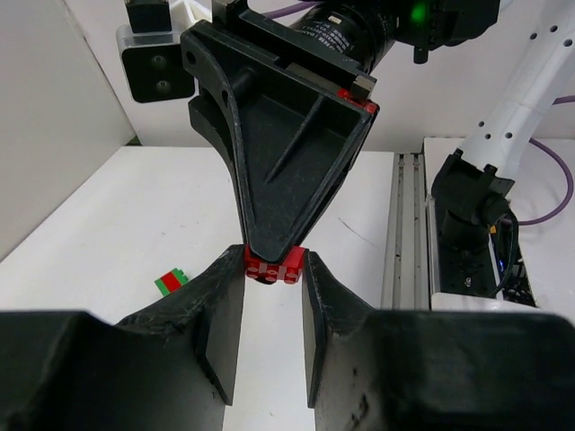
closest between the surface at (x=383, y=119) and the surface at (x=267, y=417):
the surface at (x=267, y=417)
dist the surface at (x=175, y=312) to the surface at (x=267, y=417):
382 millimetres
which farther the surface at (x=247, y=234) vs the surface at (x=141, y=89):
the surface at (x=141, y=89)
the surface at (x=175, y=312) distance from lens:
79 millimetres
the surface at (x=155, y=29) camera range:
203 millimetres
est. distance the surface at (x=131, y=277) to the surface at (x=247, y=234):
516 millimetres
